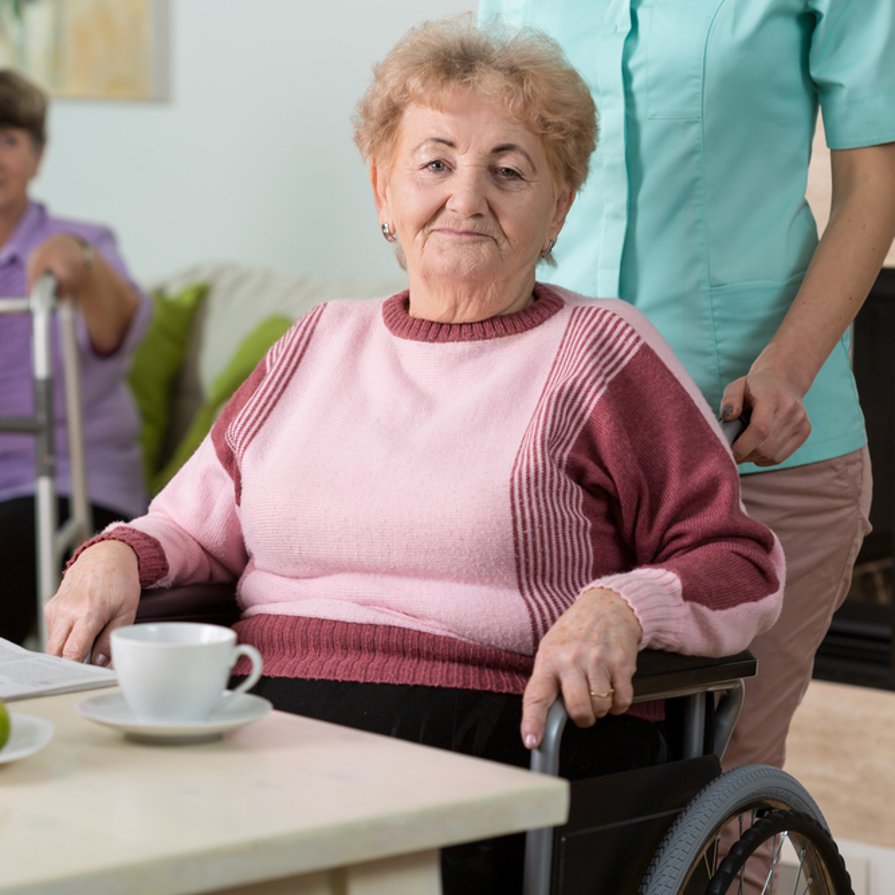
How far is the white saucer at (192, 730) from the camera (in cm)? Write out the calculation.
Edges: (77, 708), (270, 711)
Actual size ~ 14.8 cm
Size in the image = sqrt((270 - 77)**2 + (711 - 708)**2) = 193 px
Focal length ~ 3130 px
Depth = focal length * actual size / size in the image = 3130 * 14.8 / 193 = 240.0 cm
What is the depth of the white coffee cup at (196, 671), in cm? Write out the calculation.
Edges: (112, 663), (262, 663)
Actual size ~ 11.4 cm
Size in the image = 262 - 112 = 150 px
Depth = focal length * actual size / size in the image = 3130 * 11.4 / 150 = 237.9 cm
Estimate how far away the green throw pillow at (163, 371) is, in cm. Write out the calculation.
Edges: (194, 284), (148, 482)
Actual size ~ 39.0 cm
Size in the image = sqrt((194 - 148)**2 + (482 - 284)**2) = 203 px
Depth = focal length * actual size / size in the image = 3130 * 39.0 / 203 = 601.3 cm
